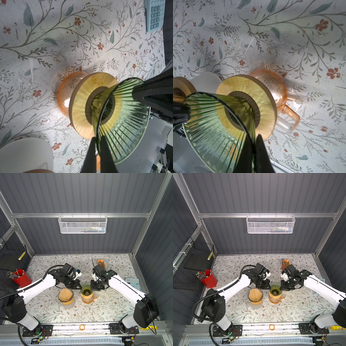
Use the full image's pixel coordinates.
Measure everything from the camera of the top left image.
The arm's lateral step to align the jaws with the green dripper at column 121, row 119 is 0.040 metres to the right.
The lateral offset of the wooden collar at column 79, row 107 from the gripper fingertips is 0.024 metres to the left.
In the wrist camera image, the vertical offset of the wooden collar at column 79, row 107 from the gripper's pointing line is 0.005 metres up.
